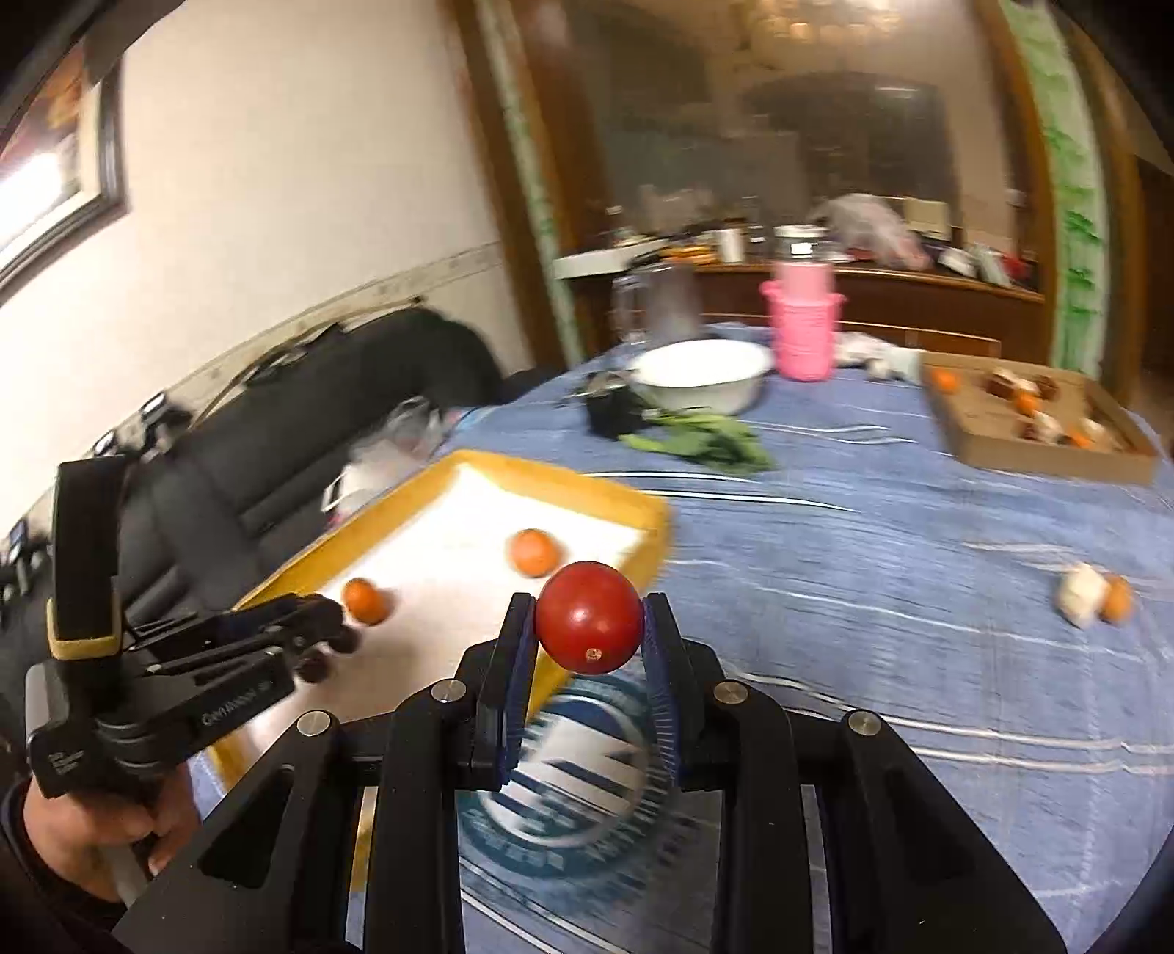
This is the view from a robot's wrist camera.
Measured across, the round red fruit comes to 0.03 m.
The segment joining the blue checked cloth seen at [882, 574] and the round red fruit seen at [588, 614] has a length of 0.23 m.
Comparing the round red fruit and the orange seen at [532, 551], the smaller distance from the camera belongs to the round red fruit.
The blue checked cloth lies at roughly 0.23 m from the camera.
